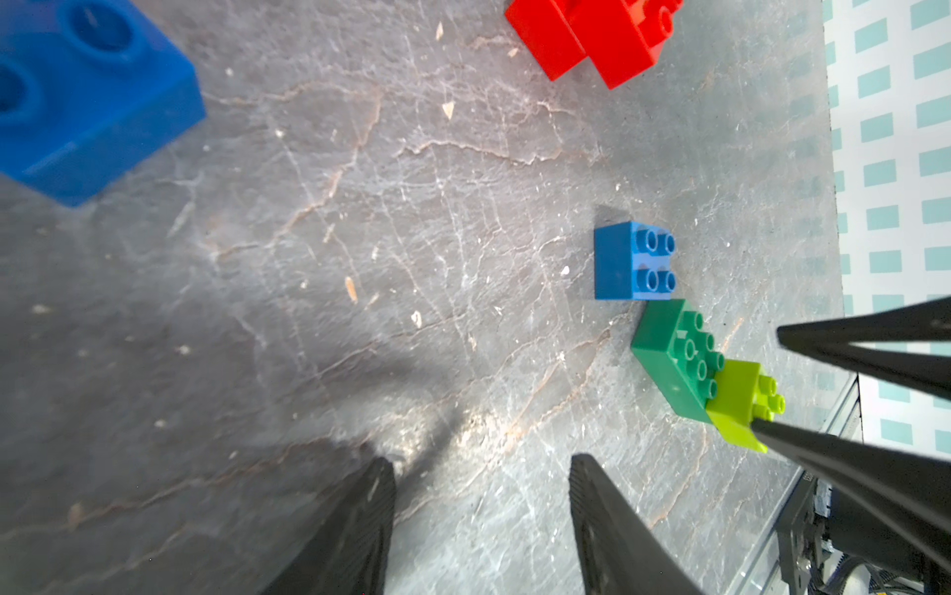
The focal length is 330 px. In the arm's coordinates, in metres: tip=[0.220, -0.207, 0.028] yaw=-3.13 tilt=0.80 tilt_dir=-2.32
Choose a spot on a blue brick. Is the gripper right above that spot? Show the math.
Blue brick: pixel (633, 261)
Where the gripper would land: (447, 457)
Error right in the image ~ 0.080 m
Error up in the image ~ 0.065 m
Image right, in the arm's axes = (cos(yaw), sin(yaw)) = (cos(-3.13), sin(-3.13)) = (-1.000, -0.012)
Image up, in the arm's axes = (-sin(yaw), cos(yaw)) = (0.012, -1.000)
Move = error right * image right + error up * image up = 0.080 * (-1.000, -0.012) + 0.065 * (0.012, -1.000) = (-0.079, -0.066) m
New position = tip + move = (0.220, -0.207) + (-0.079, -0.066) = (0.141, -0.273) m
Distance to move = sqrt((-0.079)**2 + (-0.066)**2) = 0.103 m
Lined up (within 0.02 m)? 0.103 >= 0.02, so no
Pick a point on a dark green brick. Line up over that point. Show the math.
Dark green brick: pixel (669, 361)
Where the gripper would land: (447, 457)
Error right in the image ~ 0.114 m
Error up in the image ~ 0.023 m
Image right, in the arm's axes = (cos(yaw), sin(yaw)) = (cos(-3.13), sin(-3.13)) = (-1.000, -0.012)
Image up, in the arm's axes = (-sin(yaw), cos(yaw)) = (0.012, -1.000)
Move = error right * image right + error up * image up = 0.114 * (-1.000, -0.012) + 0.023 * (0.012, -1.000) = (-0.114, -0.024) m
New position = tip + move = (0.220, -0.207) + (-0.114, -0.024) = (0.106, -0.231) m
Distance to move = sqrt((-0.114)**2 + (-0.024)**2) = 0.116 m
Lined up to begin with (within 0.02 m)? 0.116 >= 0.02, so no
